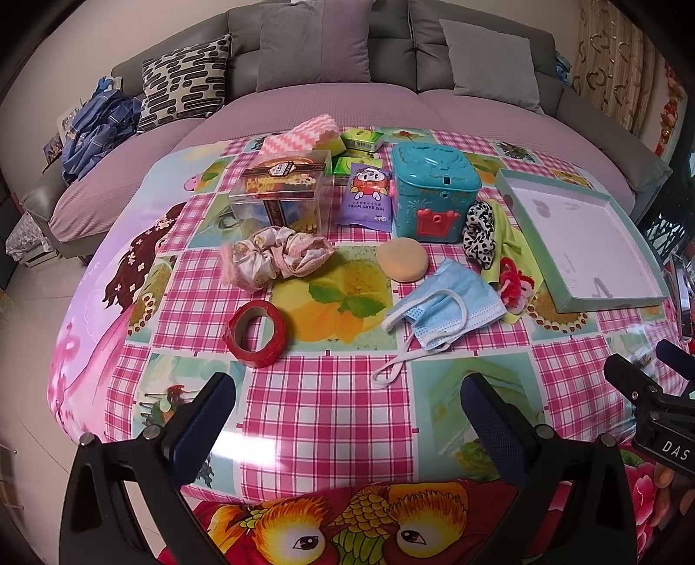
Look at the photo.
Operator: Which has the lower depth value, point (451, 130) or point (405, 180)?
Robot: Point (405, 180)
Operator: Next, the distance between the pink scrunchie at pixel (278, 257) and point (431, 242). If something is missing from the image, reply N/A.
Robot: 15.9 cm
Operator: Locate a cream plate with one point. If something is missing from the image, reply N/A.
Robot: N/A
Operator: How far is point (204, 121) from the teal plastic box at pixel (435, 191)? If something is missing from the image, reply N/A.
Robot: 79.8 cm
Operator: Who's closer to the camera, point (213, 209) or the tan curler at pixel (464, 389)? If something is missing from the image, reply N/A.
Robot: N/A
